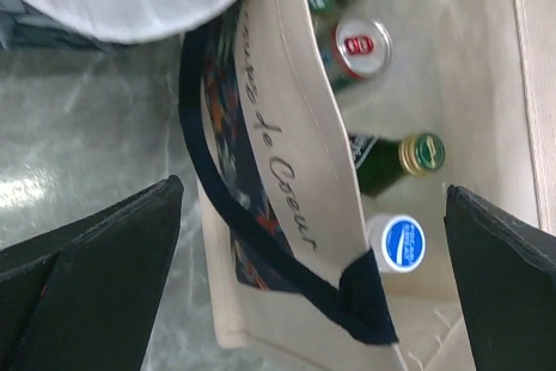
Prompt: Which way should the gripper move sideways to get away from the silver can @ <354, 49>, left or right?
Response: Left.

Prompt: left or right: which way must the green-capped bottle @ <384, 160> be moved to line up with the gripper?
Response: Left.

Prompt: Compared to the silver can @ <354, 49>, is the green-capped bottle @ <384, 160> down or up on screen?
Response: Down.

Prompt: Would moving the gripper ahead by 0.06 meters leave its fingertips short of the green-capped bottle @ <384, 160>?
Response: Yes.

